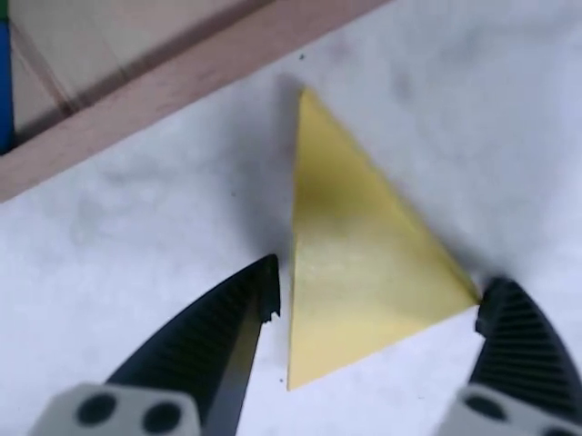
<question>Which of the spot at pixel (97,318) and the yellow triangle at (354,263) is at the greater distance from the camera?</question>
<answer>The spot at pixel (97,318).</answer>
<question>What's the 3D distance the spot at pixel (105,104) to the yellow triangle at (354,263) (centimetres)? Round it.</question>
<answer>9cm.</answer>
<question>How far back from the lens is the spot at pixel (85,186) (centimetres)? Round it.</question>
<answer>13cm.</answer>
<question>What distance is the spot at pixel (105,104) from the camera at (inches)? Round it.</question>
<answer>4in.</answer>
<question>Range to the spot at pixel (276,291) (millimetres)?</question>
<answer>130mm.</answer>
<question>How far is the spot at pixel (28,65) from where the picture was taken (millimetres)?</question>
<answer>113mm.</answer>
